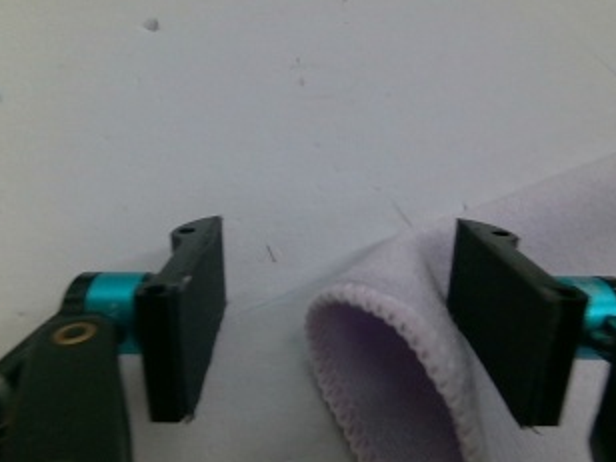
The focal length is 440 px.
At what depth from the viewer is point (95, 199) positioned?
115mm

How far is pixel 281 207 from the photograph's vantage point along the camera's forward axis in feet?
0.412

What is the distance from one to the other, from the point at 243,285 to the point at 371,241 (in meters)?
0.039

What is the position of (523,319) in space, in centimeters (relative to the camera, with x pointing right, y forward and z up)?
(3.7, 7.5, -1.5)

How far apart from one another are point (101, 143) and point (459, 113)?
0.125 meters

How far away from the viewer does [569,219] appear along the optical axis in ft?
0.449

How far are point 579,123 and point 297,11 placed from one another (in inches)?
4.85

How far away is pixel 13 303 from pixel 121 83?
78 mm

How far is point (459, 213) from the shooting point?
13.8 centimetres

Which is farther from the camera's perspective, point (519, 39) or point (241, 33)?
point (519, 39)

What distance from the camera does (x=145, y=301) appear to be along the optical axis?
2.55 inches

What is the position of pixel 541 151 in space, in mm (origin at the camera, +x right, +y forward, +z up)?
(86, 162, 30)

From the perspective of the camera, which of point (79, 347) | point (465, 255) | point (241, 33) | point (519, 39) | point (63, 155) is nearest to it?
point (79, 347)

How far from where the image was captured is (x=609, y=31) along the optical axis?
224 millimetres

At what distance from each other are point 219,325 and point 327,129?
7.7 centimetres

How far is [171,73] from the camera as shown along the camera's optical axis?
0.479ft

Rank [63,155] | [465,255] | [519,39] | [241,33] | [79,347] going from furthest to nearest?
[519,39] → [241,33] → [63,155] → [465,255] → [79,347]

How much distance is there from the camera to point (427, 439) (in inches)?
3.27

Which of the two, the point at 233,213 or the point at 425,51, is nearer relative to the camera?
the point at 233,213

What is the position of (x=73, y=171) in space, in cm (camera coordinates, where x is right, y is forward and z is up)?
(-6.5, 11.8, 1.7)

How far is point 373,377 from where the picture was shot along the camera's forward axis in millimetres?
87

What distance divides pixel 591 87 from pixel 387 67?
95 millimetres

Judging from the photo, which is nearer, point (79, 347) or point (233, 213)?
point (79, 347)
